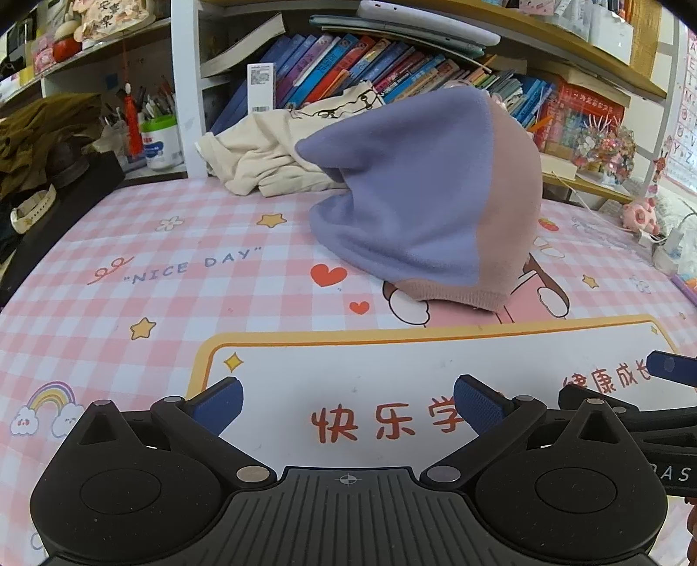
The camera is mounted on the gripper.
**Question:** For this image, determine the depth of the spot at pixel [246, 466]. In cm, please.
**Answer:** The depth is 6.2 cm.

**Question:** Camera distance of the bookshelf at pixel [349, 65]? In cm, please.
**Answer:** 44.5 cm, roughly.

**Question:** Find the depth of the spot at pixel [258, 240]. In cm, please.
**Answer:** 34.1 cm or so.

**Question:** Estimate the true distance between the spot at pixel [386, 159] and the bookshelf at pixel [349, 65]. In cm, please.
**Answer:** I get 27.9 cm.

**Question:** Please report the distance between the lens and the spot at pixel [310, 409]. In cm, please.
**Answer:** Roughly 20.0 cm.

